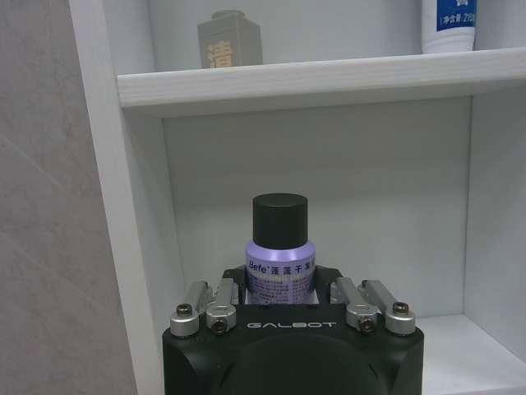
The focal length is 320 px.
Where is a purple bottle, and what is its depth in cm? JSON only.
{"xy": [279, 246], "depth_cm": 19.4}
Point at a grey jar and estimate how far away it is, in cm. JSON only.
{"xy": [228, 40], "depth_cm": 20.5}
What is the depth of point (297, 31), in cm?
26.0
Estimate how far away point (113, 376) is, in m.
0.32
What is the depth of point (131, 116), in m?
0.19
